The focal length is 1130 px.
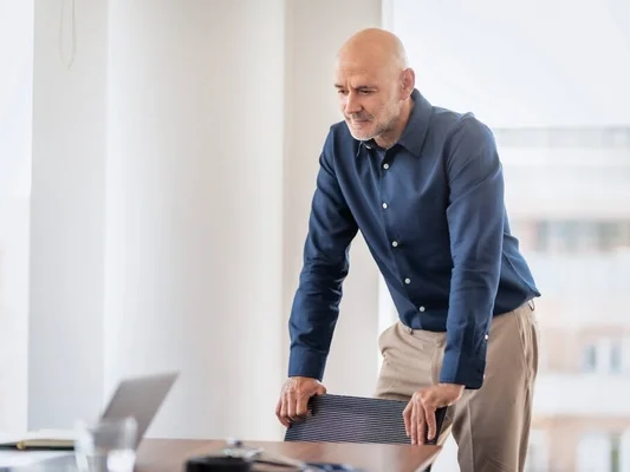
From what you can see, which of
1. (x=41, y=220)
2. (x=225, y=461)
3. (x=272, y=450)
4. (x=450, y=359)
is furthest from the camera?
(x=41, y=220)

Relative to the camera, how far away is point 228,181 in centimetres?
370

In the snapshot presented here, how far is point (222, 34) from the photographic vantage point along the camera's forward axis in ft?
12.1

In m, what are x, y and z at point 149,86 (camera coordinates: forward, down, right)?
(3.71, -0.49, -0.54)

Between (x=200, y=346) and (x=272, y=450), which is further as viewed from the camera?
(x=200, y=346)

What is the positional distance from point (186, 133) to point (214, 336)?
672 mm

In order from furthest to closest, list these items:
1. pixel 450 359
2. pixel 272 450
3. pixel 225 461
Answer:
pixel 450 359, pixel 272 450, pixel 225 461

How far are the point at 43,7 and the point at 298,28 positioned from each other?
87cm

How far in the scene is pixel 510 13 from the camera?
12.5 feet

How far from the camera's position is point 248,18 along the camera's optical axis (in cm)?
371

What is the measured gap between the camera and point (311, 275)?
292 centimetres

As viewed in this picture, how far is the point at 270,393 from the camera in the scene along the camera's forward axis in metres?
3.75

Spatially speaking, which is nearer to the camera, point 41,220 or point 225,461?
point 225,461

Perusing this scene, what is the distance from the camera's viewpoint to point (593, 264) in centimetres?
379

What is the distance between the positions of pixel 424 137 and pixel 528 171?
1.08 m

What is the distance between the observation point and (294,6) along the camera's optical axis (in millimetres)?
3902

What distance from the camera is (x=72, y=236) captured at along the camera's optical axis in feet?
12.1

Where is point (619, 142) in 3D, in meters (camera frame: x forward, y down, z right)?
(3.75, -0.31, 1.01)

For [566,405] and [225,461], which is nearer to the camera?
[225,461]

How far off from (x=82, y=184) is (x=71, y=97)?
0.29m

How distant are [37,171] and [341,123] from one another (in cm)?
108

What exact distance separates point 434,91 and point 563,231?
2.10ft

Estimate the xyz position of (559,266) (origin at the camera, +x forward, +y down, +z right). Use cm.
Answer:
(380, 10, 82)
